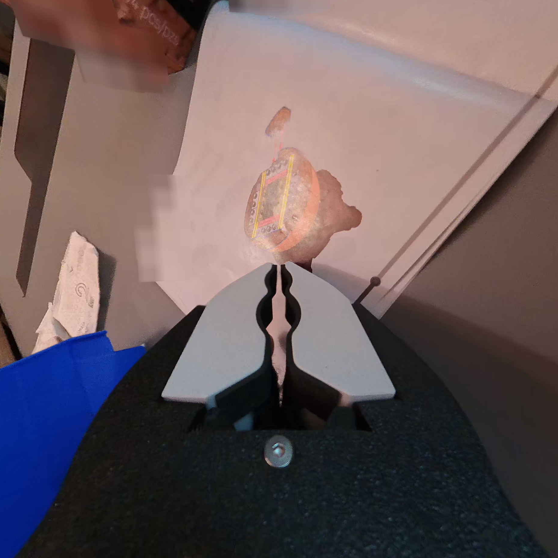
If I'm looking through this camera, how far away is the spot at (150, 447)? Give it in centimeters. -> 5.3 centimeters from the camera.
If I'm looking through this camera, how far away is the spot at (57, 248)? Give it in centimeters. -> 31.3 centimeters from the camera.
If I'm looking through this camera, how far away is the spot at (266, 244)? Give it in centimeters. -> 15.3 centimeters from the camera.
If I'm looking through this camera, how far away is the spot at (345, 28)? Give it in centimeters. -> 12.3 centimeters from the camera.
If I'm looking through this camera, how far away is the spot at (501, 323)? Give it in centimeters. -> 9.8 centimeters from the camera.
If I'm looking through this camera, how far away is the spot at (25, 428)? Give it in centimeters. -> 13.4 centimeters from the camera.
